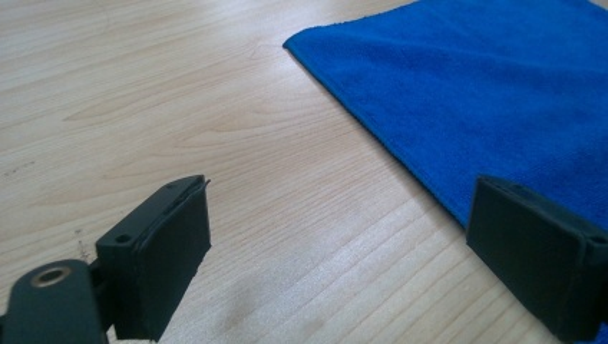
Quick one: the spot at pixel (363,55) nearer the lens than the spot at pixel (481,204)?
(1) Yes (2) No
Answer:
(2) No
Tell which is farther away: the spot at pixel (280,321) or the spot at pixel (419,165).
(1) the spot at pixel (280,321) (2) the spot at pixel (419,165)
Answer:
(2) the spot at pixel (419,165)
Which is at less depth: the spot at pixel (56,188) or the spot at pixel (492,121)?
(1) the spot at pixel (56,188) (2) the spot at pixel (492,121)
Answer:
(1) the spot at pixel (56,188)
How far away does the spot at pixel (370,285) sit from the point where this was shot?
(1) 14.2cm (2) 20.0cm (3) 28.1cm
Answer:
(1) 14.2cm
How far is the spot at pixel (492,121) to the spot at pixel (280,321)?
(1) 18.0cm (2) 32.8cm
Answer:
(1) 18.0cm
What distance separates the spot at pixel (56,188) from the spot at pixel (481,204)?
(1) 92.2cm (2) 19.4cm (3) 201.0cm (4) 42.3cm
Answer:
(2) 19.4cm
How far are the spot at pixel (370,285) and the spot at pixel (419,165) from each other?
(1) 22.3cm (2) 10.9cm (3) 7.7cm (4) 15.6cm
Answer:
(3) 7.7cm
